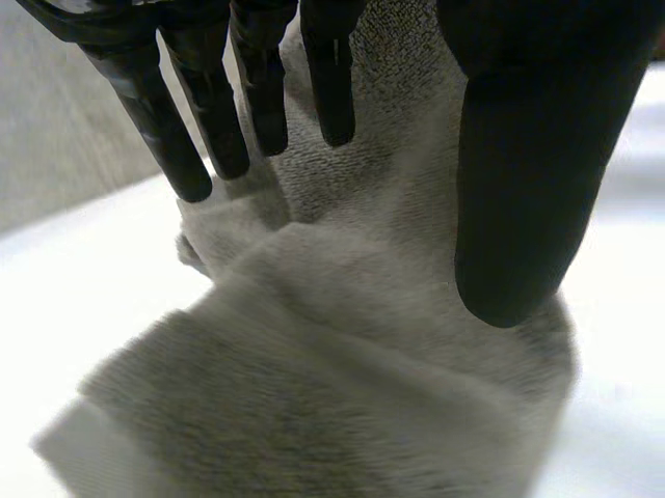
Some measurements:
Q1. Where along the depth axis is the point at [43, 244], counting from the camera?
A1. 544 millimetres

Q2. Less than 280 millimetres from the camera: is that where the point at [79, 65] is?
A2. no

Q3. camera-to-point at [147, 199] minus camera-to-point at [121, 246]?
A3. 113 millimetres

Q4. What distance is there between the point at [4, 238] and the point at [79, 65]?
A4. 279 millimetres

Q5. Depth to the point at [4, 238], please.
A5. 589 millimetres

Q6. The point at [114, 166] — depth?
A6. 671 millimetres

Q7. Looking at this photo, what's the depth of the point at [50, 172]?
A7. 618 millimetres

